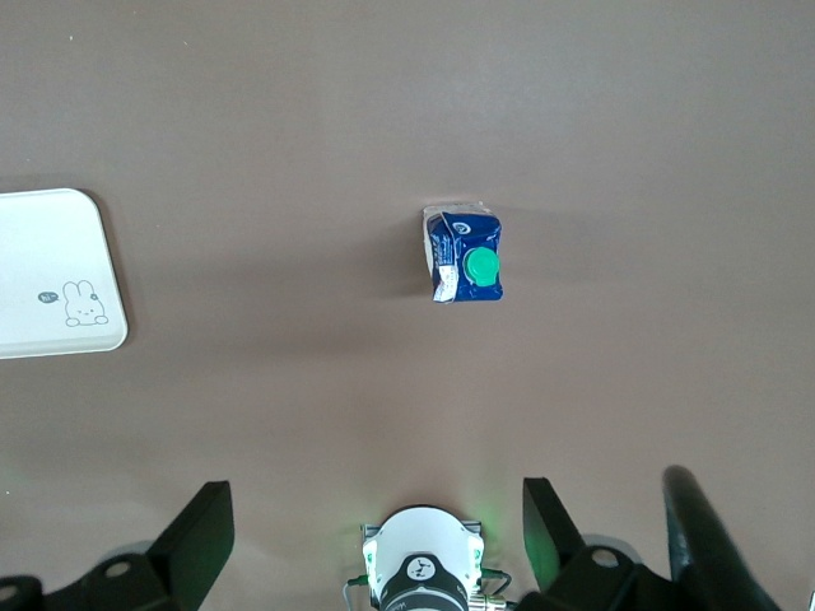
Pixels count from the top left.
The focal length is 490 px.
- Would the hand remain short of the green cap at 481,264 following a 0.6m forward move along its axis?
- no
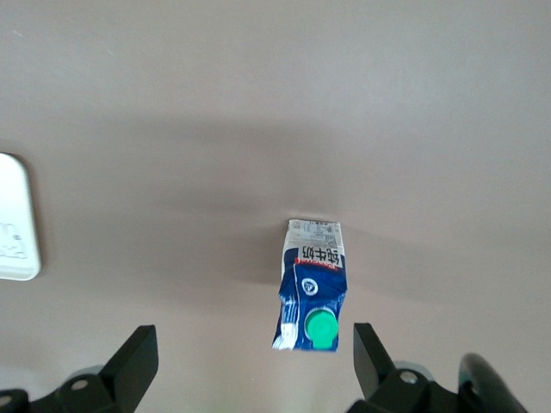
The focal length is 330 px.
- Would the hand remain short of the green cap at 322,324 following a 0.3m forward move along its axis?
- no
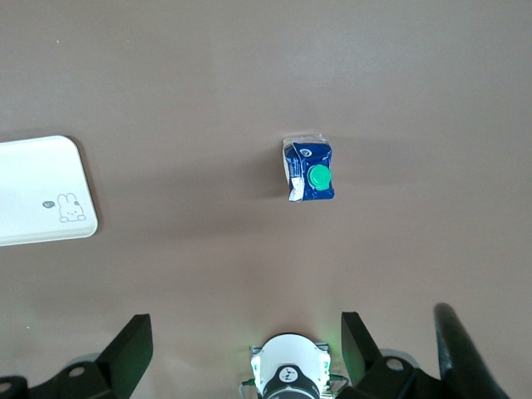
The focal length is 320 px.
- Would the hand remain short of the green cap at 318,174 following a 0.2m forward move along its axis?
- yes
